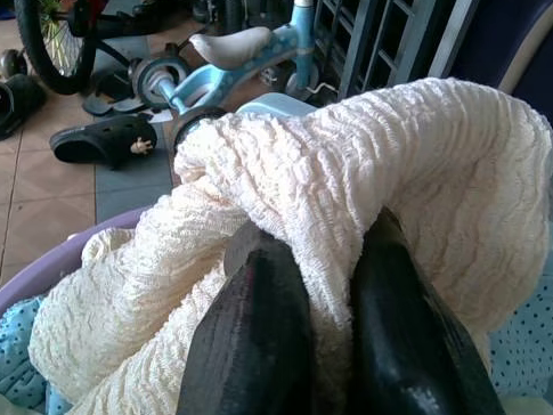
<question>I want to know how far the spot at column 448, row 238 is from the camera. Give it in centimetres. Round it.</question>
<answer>Roughly 11 cm</answer>
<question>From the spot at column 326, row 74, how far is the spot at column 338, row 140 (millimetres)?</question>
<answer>Roughly 1346 mm</answer>
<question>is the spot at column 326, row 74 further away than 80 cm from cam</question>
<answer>Yes</answer>
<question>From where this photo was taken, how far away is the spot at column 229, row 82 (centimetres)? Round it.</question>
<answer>Roughly 118 cm</answer>
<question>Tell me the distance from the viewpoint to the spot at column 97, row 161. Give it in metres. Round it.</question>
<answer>Roughly 1.18 m</answer>
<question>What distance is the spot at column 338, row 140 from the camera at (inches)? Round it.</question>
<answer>Roughly 3 in</answer>
